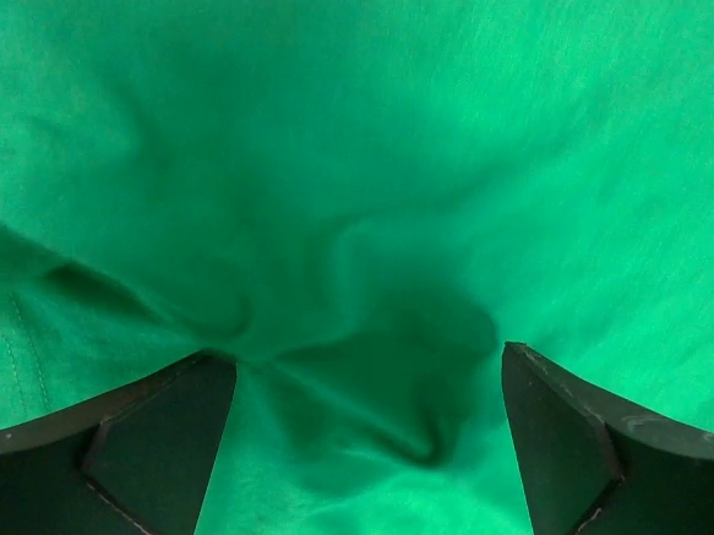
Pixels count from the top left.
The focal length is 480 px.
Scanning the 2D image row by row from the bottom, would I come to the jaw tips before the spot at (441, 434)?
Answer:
No.
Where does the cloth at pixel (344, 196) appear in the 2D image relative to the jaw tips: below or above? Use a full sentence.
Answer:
The cloth at pixel (344, 196) appears above the jaw tips in the 2D image.
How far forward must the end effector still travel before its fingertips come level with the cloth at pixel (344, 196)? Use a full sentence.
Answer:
In the gripper's forward direction, the gap from the tips to the cloth at pixel (344, 196) measures 1.7 cm.
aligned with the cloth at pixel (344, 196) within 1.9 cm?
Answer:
No
